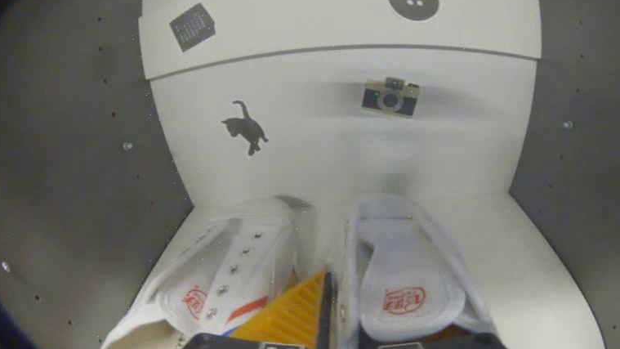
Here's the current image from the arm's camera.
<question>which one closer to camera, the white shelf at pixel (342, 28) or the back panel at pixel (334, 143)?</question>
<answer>The white shelf.</answer>
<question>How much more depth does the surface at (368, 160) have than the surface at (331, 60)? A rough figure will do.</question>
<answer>44 mm.</answer>
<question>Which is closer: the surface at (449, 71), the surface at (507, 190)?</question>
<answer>The surface at (449, 71).</answer>
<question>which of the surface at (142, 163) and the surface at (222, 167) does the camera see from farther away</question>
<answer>The surface at (222, 167).</answer>
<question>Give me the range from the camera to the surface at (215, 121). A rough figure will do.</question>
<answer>227 mm.</answer>
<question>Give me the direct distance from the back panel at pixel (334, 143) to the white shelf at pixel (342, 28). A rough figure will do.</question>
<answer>112 mm.</answer>
